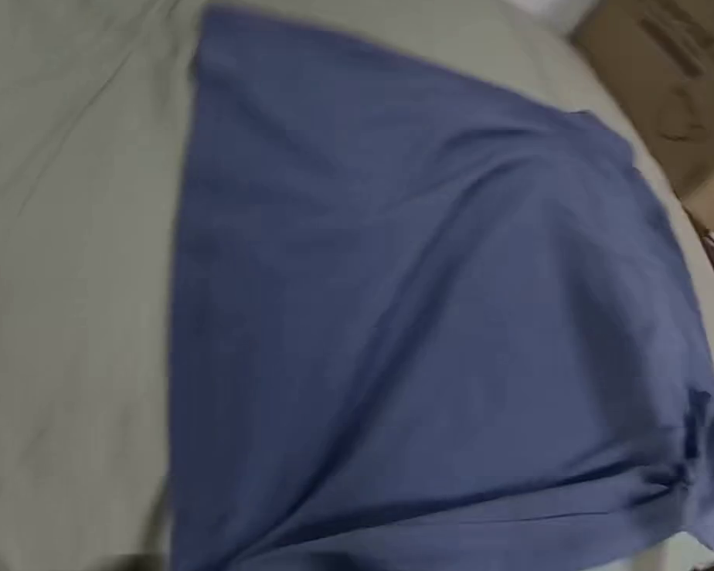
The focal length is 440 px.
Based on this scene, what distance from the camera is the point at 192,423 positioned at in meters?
0.155

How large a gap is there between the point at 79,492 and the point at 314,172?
19.9 centimetres

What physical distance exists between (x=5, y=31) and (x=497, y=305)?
387mm

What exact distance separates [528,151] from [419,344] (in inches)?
8.71

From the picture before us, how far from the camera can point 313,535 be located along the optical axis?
0.513 feet

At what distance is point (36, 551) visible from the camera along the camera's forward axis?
0.340 feet

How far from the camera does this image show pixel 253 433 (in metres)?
0.164

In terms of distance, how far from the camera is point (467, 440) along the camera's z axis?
0.207 metres

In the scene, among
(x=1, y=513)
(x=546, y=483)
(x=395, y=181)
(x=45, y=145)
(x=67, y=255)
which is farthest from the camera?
(x=395, y=181)

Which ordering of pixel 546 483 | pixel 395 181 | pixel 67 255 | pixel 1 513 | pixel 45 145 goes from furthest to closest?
pixel 395 181, pixel 546 483, pixel 45 145, pixel 67 255, pixel 1 513

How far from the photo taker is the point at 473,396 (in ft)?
0.725

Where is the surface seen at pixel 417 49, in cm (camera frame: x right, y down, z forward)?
(6.8, -22.4, 39.1)

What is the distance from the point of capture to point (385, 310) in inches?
8.66

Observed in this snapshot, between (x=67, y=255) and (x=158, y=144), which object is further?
(x=158, y=144)

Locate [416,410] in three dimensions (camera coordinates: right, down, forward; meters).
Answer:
(0.029, 0.057, 0.202)

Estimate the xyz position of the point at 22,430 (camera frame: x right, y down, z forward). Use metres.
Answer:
(-0.122, 0.050, 0.122)

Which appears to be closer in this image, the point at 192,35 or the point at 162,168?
the point at 162,168

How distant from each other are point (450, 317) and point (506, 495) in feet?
0.319

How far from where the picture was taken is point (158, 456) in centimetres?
14.2

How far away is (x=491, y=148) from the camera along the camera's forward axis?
32.6 centimetres

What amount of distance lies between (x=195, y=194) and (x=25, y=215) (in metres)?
0.084

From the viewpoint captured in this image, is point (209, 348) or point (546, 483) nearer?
point (209, 348)

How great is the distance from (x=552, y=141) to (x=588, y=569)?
0.342 metres
